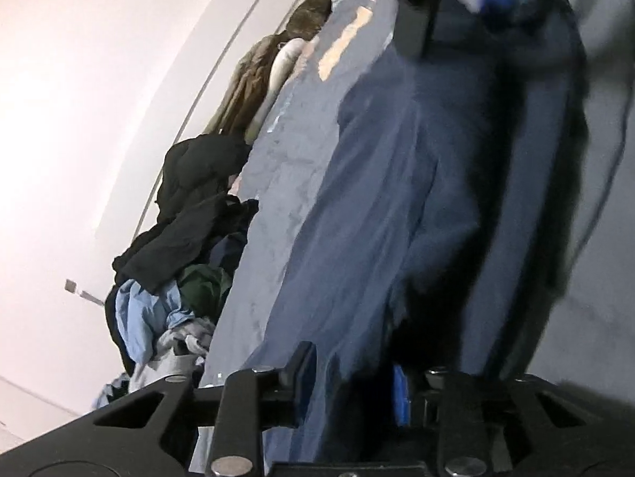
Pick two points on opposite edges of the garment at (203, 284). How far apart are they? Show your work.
Real size ≈ 8.9 cm
Edge pixels: (192, 312), (211, 266)
Apparent size = √((211 − 192)² + (312 − 266)²) = 50 px
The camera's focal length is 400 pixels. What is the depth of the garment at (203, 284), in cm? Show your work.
Distance = focal length × real size / apparent size = 400 × 8.9 / 50 = 71.2 cm
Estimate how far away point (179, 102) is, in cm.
157.8
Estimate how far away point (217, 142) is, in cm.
133.3
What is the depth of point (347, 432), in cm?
15.4
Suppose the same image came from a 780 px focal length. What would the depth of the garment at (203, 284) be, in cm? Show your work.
Distance = focal length × real size / apparent size = 780 × 8.9 / 50 = 138.8 cm
